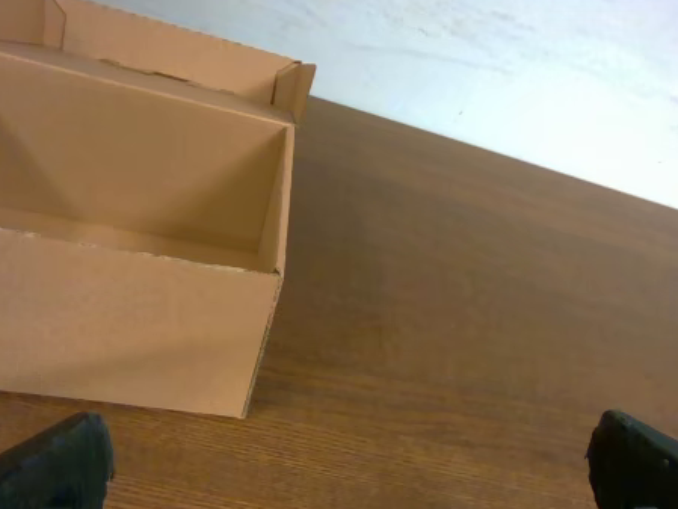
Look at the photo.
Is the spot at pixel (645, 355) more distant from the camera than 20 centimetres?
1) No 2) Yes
2) Yes
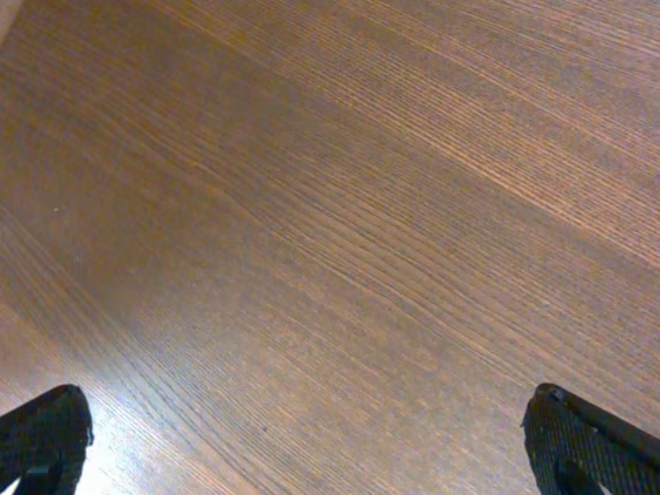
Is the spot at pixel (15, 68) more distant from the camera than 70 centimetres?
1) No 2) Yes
1) No
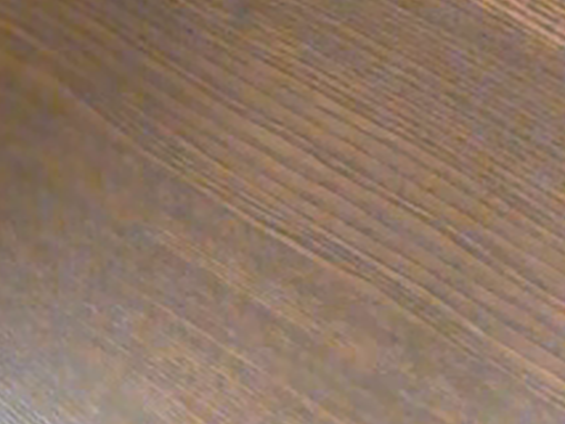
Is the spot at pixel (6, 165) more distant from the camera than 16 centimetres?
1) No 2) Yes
2) Yes
